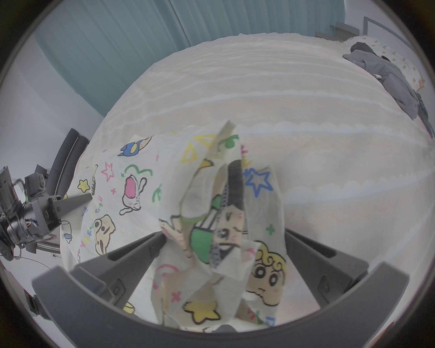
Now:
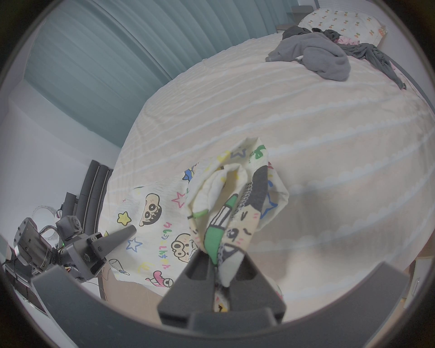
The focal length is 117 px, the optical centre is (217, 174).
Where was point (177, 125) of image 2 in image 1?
[244, 77]
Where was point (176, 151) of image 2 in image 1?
[271, 118]
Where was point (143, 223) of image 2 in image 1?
moved
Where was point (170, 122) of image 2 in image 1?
[220, 72]
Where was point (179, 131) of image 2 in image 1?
[258, 86]
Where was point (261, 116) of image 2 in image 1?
[391, 127]
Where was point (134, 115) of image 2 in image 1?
[132, 81]
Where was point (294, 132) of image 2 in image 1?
out of view
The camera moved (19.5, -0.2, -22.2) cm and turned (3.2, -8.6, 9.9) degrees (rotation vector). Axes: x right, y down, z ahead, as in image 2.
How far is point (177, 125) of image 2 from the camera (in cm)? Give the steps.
Match in image 1: (244, 77)
Lens distortion: too large to triangulate
Estimated depth ≈ 40.9 cm
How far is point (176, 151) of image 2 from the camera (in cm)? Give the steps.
Match in image 1: (271, 118)
Lens distortion: too large to triangulate
Estimated depth ≈ 34.2 cm
